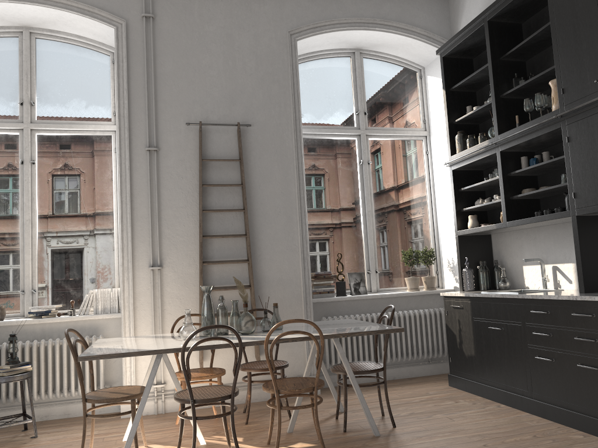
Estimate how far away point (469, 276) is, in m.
5.269
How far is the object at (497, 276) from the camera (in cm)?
530.6
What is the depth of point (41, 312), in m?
4.966
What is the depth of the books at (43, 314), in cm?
497.5
